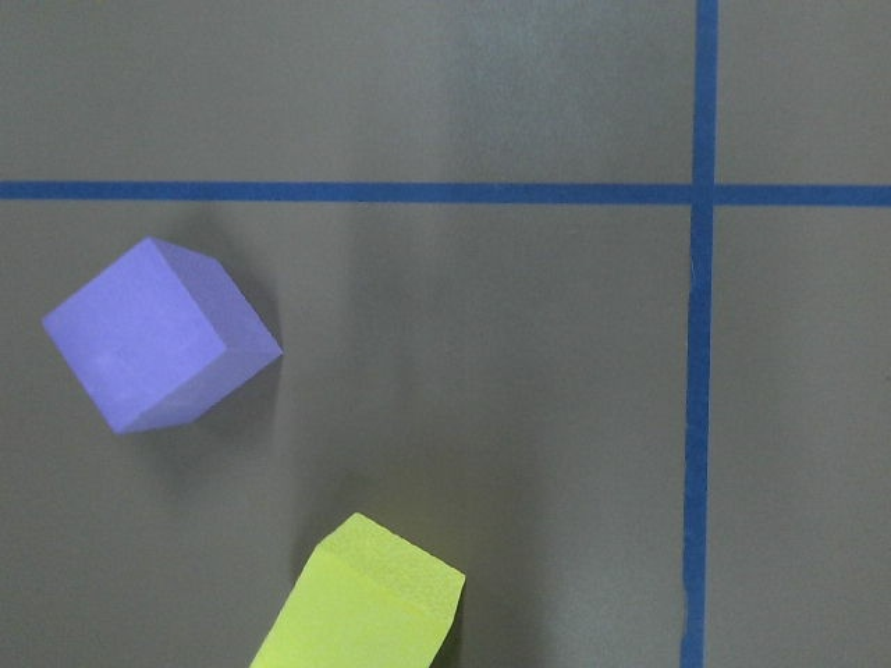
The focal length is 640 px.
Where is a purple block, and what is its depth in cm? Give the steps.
Pixel: (159, 337)
Opposite edges: (87, 389), (232, 282)
Size in the image = √((232 − 87)² + (389 − 282)²) = 180 px
Physical size ≈ 8.1 cm
Depth = focal length × physical size ÷ size in the image = 640 × 8.1 ÷ 180 = 28.8 cm
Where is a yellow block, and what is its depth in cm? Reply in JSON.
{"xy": [372, 601], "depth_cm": 23.7}
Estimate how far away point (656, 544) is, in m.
0.297
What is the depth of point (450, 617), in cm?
25.0
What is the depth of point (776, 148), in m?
0.297
